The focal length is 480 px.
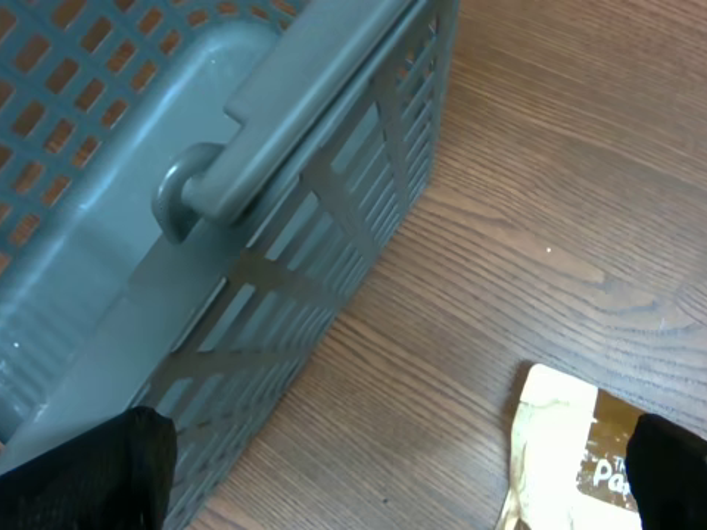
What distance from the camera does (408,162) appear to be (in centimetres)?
25.1

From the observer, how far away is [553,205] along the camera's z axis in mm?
349

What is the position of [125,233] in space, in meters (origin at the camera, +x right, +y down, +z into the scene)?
(-0.179, -0.025, 0.394)

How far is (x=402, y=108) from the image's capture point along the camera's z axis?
0.619 feet

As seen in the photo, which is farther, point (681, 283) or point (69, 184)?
point (69, 184)

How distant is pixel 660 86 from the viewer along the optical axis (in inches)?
13.78

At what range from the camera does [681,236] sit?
0.326 metres

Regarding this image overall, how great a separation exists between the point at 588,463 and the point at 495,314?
11.4 centimetres

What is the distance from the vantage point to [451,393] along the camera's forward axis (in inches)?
13.34

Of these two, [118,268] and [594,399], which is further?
[118,268]

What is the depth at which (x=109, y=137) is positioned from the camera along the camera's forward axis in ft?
1.294

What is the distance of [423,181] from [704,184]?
0.688 feet

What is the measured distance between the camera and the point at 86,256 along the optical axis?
39.5 cm

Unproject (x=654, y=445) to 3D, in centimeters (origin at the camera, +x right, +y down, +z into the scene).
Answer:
(5.5, 3.3, 8.2)

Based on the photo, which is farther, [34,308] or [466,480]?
[34,308]

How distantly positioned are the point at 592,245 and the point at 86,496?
13.50 inches

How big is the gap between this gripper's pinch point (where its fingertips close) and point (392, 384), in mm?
260

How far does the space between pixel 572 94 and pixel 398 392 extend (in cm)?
26.7

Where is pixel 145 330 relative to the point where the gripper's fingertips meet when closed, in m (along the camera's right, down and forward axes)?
(-0.058, -0.018, 0.026)

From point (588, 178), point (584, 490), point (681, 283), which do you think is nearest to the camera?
point (584, 490)

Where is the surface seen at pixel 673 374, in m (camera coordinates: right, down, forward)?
(0.220, 0.076, 0.309)

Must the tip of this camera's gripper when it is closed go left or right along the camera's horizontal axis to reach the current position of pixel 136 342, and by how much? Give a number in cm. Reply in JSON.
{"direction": "left", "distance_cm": 6.0}

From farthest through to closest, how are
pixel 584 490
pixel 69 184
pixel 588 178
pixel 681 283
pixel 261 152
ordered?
1. pixel 69 184
2. pixel 588 178
3. pixel 681 283
4. pixel 584 490
5. pixel 261 152

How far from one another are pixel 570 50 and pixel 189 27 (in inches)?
12.12

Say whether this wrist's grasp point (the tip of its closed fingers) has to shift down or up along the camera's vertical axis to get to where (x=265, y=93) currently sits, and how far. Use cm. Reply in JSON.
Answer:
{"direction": "up", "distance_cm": 7.4}

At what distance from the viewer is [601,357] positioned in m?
0.322

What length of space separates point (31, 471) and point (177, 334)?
51 millimetres
